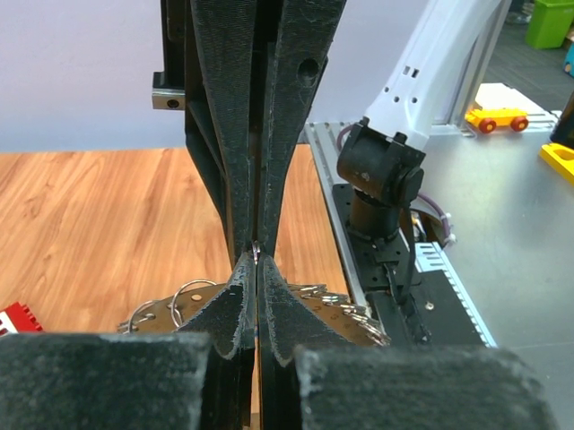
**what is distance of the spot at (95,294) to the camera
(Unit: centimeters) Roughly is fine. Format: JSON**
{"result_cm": 43}

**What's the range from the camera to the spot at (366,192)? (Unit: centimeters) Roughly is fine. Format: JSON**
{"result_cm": 45}

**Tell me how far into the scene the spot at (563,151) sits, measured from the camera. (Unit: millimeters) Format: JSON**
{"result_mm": 685}

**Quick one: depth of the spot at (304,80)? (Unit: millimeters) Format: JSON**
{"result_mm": 142}

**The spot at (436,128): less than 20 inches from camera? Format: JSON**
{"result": false}

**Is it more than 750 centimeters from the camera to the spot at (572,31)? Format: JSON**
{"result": false}

